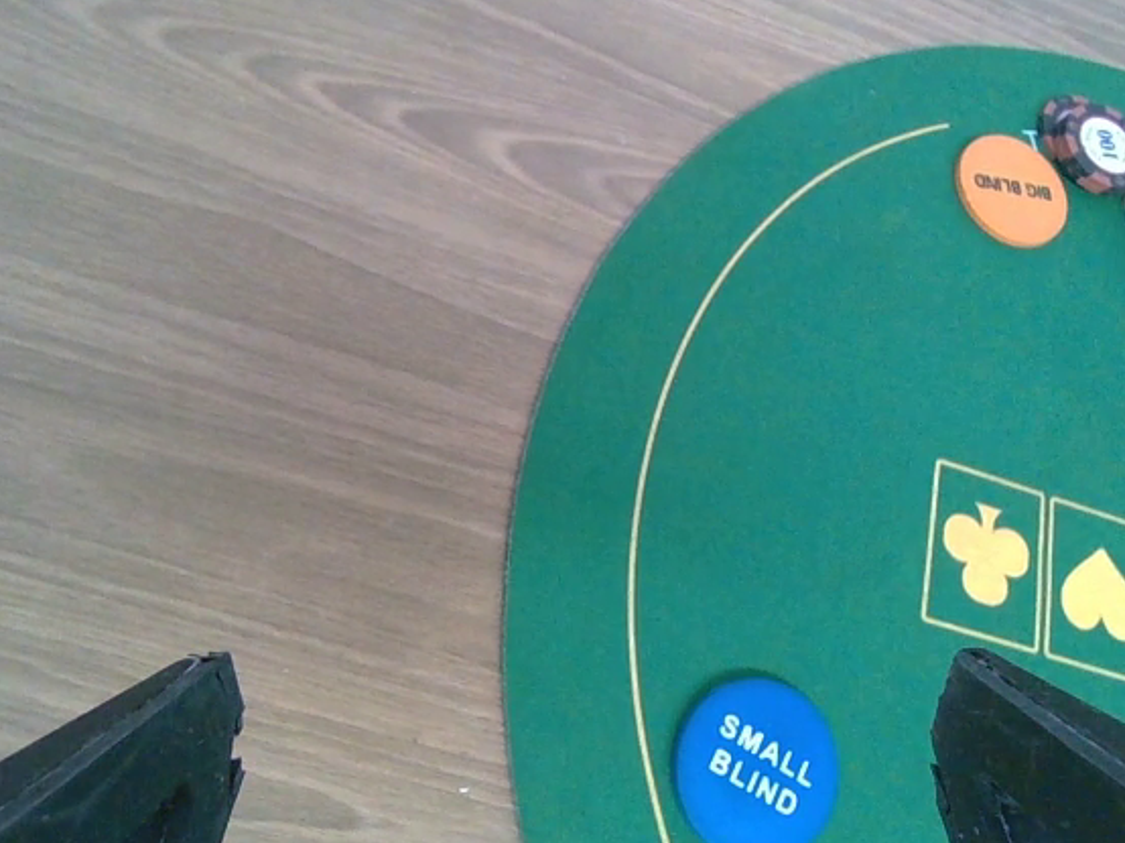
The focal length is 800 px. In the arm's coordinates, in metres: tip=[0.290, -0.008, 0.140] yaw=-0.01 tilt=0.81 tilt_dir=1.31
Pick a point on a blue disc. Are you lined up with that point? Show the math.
Blue disc: pixel (754, 746)
Going straight down, the gripper lands at: (465, 702)
Gap right in the image ≈ 0.081 m
Gap up in the image ≈ -0.012 m
Image right, in the arm's axes = (cos(yaw), sin(yaw)) = (cos(-0.01), sin(-0.01)) = (1.000, -0.010)
Image up, in the arm's axes = (-sin(yaw), cos(yaw)) = (0.010, 1.000)
Move = gap right * image right + gap up * image up = 0.081 * (1.000, -0.010) + (-0.012) * (0.010, 1.000) = (0.081, -0.013) m
New position = tip + move = (0.290, -0.008) + (0.081, -0.013) = (0.371, -0.021) m
Distance to move = sqrt(0.081^2 + (-0.013)^2) = 0.082 m
Lined up (within 0.02 m)? 0.082 >= 0.02, so no
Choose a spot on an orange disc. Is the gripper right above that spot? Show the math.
Orange disc: pixel (1012, 187)
Going straight down, the gripper lands at: (465, 702)
Gap right in the image ≈ 0.207 m
Gap up in the image ≈ 0.187 m
Image right, in the arm's axes = (cos(yaw), sin(yaw)) = (cos(-0.01), sin(-0.01)) = (1.000, -0.010)
Image up, in the arm's axes = (-sin(yaw), cos(yaw)) = (0.010, 1.000)
Move = gap right * image right + gap up * image up = 0.207 * (1.000, -0.010) + 0.187 * (0.010, 1.000) = (0.209, 0.185) m
New position = tip + move = (0.290, -0.008) + (0.209, 0.185) = (0.499, 0.177) m
Distance to move = sqrt(0.209^2 + 0.185^2) = 0.279 m
Lined up (within 0.02 m)? 0.279 >= 0.02, so no
